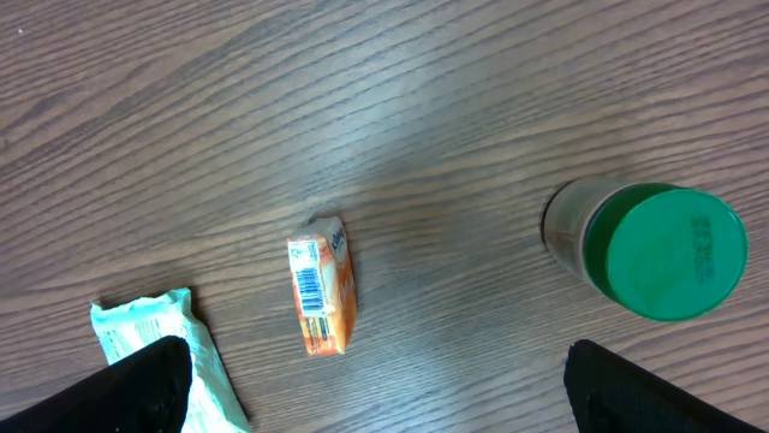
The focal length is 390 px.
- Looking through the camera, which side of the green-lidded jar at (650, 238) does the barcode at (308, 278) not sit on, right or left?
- Right
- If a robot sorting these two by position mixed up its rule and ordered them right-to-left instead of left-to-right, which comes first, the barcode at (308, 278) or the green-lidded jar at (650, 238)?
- The green-lidded jar
